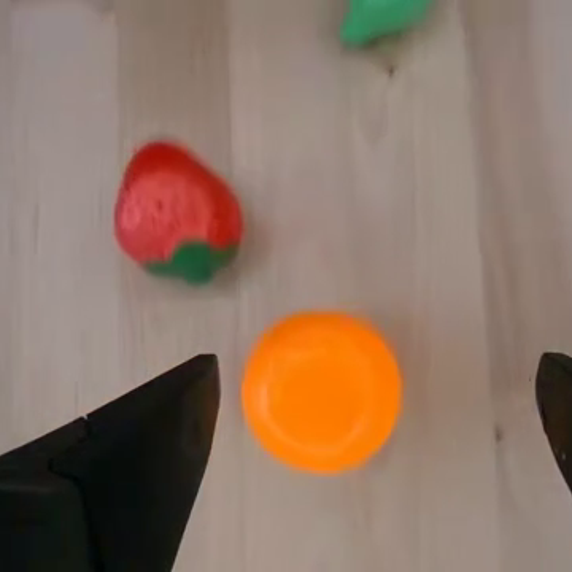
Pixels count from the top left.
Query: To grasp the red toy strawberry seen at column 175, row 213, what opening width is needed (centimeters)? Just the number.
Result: 4.3
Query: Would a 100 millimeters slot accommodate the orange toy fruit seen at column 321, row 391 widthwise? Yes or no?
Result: Yes.
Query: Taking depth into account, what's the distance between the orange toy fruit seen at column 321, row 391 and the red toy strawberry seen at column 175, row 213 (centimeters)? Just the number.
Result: 7.2
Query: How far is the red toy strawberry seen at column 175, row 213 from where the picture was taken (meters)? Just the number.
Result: 0.162
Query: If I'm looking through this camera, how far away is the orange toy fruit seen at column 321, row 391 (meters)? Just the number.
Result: 0.153
